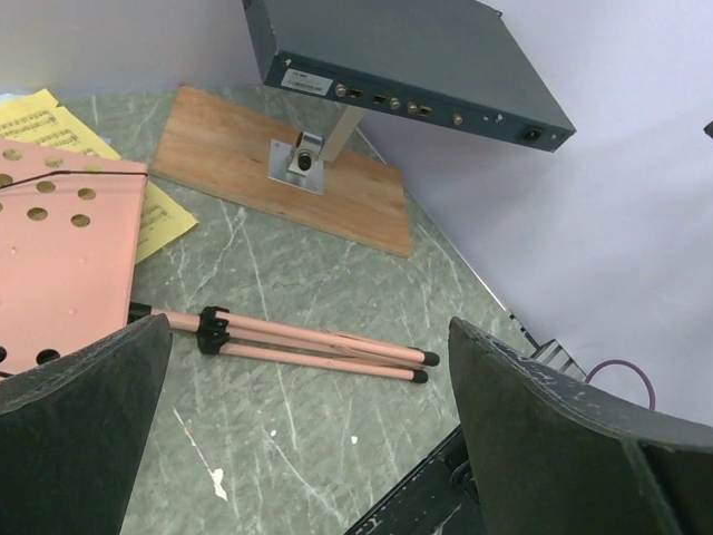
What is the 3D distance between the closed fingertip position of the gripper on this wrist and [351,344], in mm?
498

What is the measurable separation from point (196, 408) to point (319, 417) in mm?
151

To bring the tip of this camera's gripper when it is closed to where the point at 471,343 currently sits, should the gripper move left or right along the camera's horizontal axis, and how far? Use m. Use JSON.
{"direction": "right", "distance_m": 0.045}

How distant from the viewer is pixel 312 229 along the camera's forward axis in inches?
30.36

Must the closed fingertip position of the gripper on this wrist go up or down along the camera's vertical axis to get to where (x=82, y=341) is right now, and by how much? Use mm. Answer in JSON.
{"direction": "down", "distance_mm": 52}

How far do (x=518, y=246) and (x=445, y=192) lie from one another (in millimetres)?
178

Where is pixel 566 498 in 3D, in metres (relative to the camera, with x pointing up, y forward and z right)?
(-0.037, 0.078, 0.033)

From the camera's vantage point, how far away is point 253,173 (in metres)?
0.759

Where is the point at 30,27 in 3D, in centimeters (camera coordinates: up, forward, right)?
(30.3, 57.7, -41.0)

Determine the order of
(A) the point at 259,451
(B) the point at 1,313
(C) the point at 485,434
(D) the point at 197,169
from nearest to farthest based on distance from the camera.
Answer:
(C) the point at 485,434, (B) the point at 1,313, (A) the point at 259,451, (D) the point at 197,169

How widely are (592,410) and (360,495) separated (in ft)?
1.768

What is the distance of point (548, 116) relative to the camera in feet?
2.120

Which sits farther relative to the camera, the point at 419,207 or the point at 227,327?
the point at 419,207

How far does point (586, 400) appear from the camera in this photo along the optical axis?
0.086 meters

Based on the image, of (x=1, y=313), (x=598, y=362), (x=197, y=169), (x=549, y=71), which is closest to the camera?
(x=1, y=313)

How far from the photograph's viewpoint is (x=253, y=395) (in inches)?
22.26

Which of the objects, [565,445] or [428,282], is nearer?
[565,445]

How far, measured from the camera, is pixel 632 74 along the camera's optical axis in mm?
707

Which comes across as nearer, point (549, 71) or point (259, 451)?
point (259, 451)

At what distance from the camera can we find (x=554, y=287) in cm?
88.3

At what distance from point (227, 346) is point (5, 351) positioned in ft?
0.744

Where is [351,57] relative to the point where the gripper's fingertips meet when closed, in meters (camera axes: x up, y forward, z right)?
(0.231, 0.339, 0.010)

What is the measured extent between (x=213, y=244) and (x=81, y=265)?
0.650 ft

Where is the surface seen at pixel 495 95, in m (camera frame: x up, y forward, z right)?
(0.212, 0.602, 0.170)

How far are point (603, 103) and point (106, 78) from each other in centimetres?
75.0

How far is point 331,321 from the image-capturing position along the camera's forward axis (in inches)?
27.01

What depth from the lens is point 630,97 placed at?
71.8 centimetres
